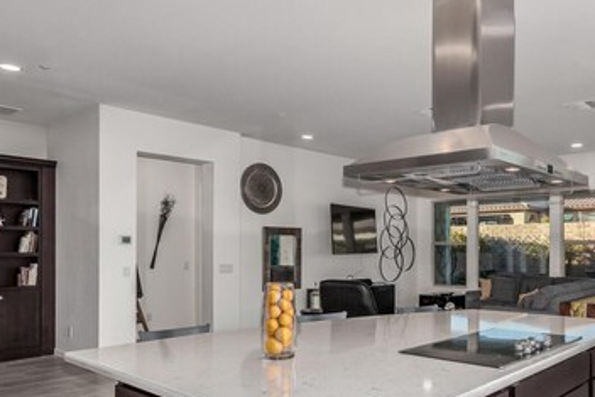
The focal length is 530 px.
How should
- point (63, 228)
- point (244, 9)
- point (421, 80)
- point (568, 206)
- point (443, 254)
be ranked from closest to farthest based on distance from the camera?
point (244, 9) → point (421, 80) → point (63, 228) → point (568, 206) → point (443, 254)

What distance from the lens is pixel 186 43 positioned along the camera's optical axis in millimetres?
4168

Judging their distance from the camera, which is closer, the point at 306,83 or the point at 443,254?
the point at 306,83

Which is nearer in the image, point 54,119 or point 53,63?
point 53,63

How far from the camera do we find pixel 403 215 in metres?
8.94

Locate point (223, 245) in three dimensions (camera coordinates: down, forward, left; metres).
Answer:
(0.61, 6.82, 0.88)

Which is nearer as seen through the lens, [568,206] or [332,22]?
[332,22]

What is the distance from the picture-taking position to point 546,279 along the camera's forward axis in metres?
7.35

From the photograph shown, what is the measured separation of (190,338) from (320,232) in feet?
19.0

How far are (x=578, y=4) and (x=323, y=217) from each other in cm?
555

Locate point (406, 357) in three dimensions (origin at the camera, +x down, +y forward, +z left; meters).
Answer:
(0.60, 1.93, -0.41)

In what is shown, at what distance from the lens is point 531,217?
8345 mm

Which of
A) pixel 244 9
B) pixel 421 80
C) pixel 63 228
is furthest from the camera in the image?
pixel 63 228

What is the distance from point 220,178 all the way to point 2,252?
250 cm

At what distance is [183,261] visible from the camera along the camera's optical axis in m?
7.28

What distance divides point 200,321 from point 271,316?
17.3ft

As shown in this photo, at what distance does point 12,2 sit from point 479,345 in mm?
3392

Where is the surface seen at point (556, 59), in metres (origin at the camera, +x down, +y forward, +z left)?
(-1.07, 3.96, -2.00)

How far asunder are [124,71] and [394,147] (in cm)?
327

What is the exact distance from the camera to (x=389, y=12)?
11.2 ft

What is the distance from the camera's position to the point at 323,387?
1.54m

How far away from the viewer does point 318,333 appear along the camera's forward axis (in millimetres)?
2573

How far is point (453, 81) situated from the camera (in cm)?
225
